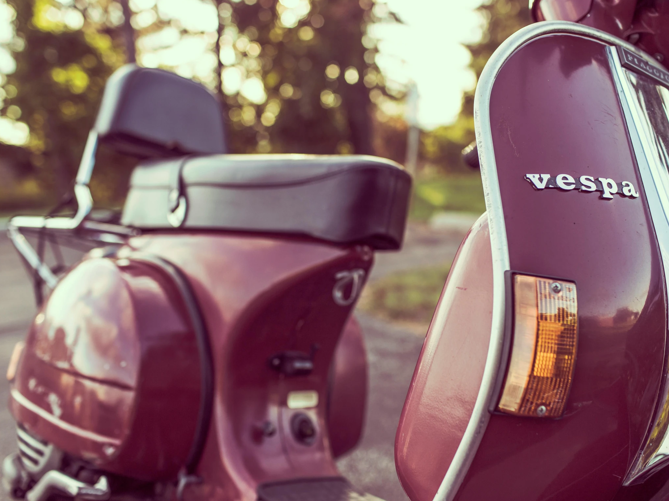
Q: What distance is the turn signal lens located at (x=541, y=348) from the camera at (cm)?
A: 79.6 cm
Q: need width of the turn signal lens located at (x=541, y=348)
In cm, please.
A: 6.2 cm
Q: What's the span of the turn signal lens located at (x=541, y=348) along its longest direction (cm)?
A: 13.8 cm
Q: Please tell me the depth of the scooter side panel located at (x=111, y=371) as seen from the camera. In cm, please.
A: 119.2 cm
